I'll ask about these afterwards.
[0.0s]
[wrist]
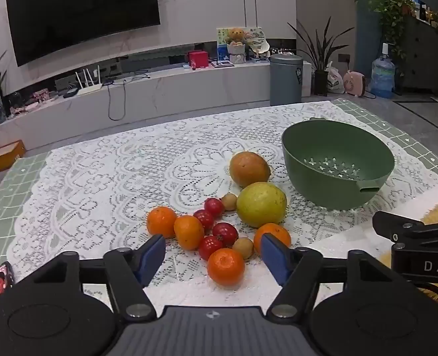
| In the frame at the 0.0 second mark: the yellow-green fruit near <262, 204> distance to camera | 32cm. |
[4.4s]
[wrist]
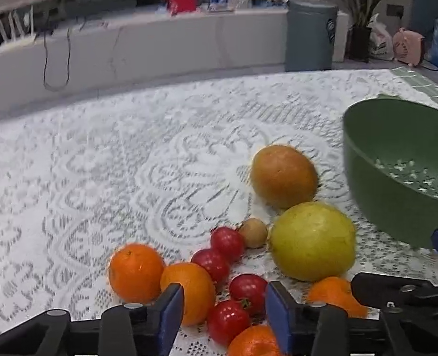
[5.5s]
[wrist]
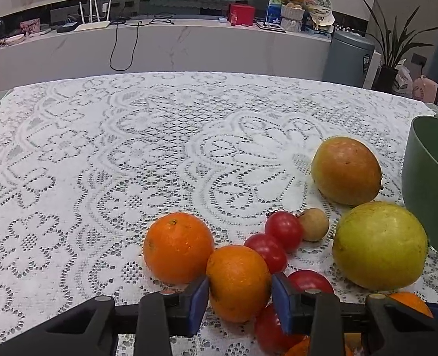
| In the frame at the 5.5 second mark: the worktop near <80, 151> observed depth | 30cm. |
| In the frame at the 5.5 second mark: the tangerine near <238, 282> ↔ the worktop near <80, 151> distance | 24cm. |
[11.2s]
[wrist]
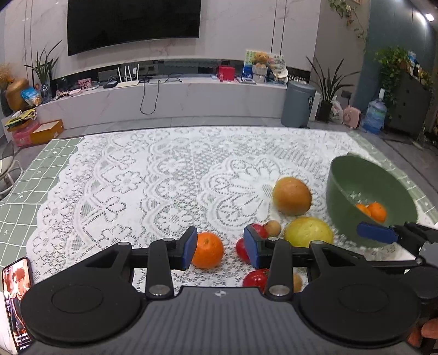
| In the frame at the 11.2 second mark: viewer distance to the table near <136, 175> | 39cm. |
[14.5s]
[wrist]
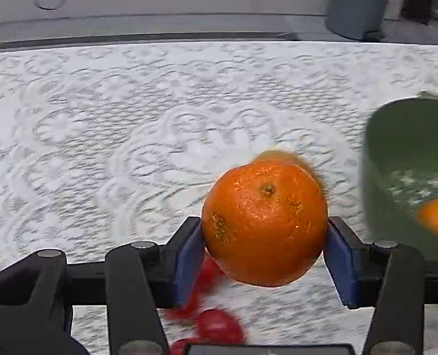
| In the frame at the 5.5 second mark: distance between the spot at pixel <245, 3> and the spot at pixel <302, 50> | 49cm. |
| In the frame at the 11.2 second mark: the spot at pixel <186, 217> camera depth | 31cm. |
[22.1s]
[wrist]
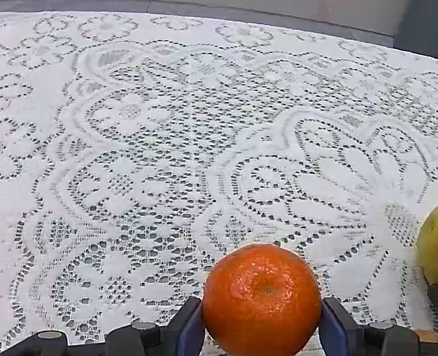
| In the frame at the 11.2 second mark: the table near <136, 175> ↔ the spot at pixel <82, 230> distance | 16cm. |
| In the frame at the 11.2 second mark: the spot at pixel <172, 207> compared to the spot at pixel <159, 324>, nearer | The spot at pixel <159, 324>. |
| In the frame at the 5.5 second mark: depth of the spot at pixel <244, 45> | 157cm. |
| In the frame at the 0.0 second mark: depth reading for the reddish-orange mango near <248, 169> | 39cm. |
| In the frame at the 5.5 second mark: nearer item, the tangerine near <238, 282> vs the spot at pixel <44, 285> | The tangerine near <238, 282>. |
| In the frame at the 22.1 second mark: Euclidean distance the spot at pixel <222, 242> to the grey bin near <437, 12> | 154cm. |
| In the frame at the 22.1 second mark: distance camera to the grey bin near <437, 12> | 137cm. |
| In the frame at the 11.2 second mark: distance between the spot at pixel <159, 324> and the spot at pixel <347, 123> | 253cm. |
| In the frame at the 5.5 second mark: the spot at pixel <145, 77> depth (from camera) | 48cm. |
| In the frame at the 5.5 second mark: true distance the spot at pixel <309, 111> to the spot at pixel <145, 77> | 28cm. |
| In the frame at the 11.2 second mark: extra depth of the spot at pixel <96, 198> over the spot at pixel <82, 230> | 6cm. |
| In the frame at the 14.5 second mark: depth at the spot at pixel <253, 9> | 173cm. |
